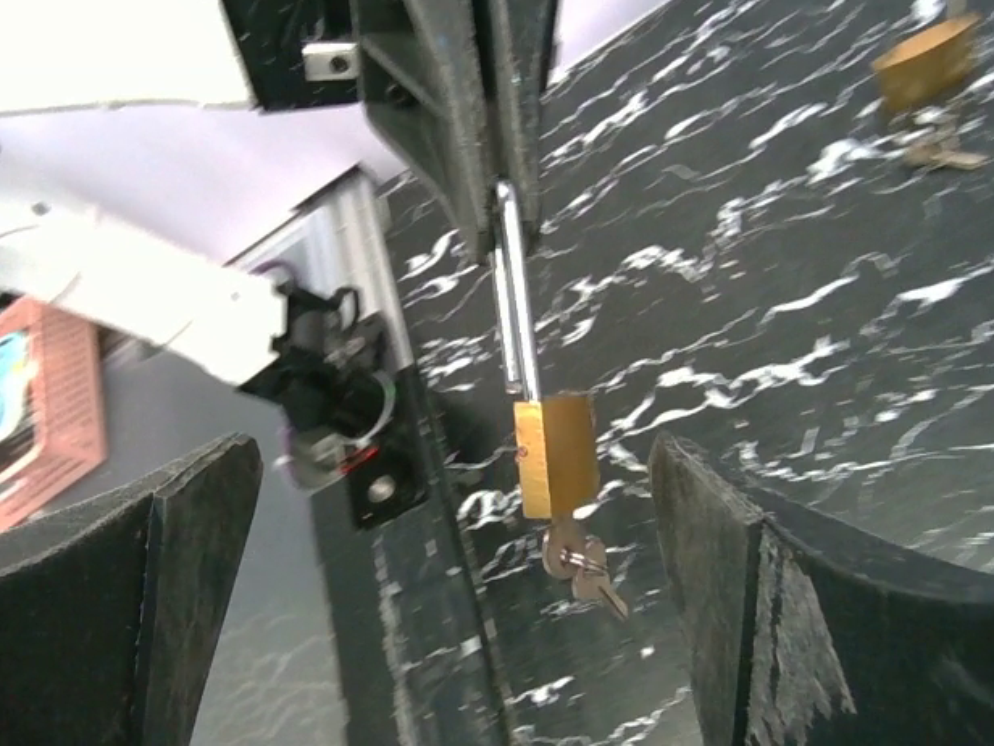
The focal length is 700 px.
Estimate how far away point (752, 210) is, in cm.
50.7
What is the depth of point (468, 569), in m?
0.50
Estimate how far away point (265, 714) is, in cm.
53.1
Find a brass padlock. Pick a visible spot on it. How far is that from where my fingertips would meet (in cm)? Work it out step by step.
Where the fingertips would meet: pixel (451, 448), depth ≈ 14.9 cm
Brass padlock: pixel (555, 431), depth ≈ 15.2 cm
Forward = object depth - fingertip depth = 15.2 - 14.9 = 0.3 cm
Right of the fingertips ≈ 2.2 cm
Down from the fingertips ≈ -0.3 cm
Distance = √(forward² + right² + down²) = √(0.3² + 2.2² + (-0.3)²) = 2.2 cm
